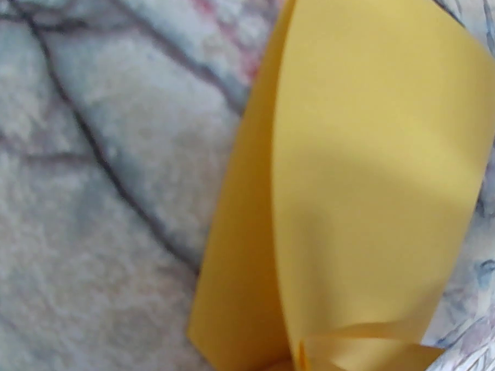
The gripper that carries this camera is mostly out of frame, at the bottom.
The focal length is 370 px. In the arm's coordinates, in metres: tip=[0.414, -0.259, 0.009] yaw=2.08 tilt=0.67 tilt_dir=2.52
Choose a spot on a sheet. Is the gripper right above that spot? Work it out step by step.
Sheet: pixel (367, 145)
Spot straight below the gripper: (282, 362)
Error right in the picture ≈ 0.022 m
Error up in the picture ≈ 0.058 m
Picture right, in the arm's axes = (cos(yaw), sin(yaw)) = (cos(2.08), sin(2.08)) = (-0.487, 0.873)
Picture up, in the arm's axes = (-sin(yaw), cos(yaw)) = (-0.873, -0.487)
Move = error right × picture right + error up × picture up = 0.022 × (-0.487, 0.873) + 0.058 × (-0.873, -0.487) = (-0.061, -0.009) m
Goal = tip + move = (0.414, -0.259) + (-0.061, -0.009) = (0.353, -0.268) m
Distance to move = √((-0.061)² + (-0.009)²) = 0.062 m
Lined up (within 0.02 m)? 0.062 ≥ 0.02, so no
